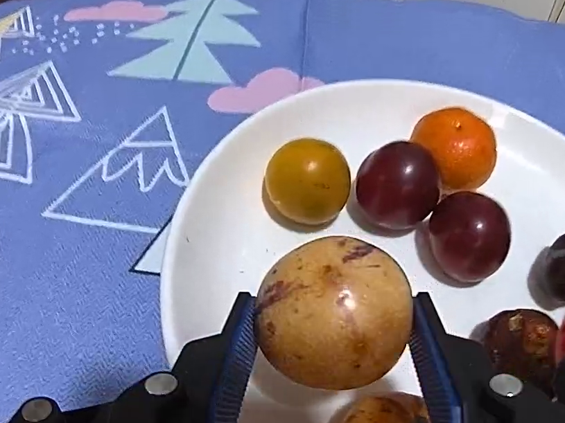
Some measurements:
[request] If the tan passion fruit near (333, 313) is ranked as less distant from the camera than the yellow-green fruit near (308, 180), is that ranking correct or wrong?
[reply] correct
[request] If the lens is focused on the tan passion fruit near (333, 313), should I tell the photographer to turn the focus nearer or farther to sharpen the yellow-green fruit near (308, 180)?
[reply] farther
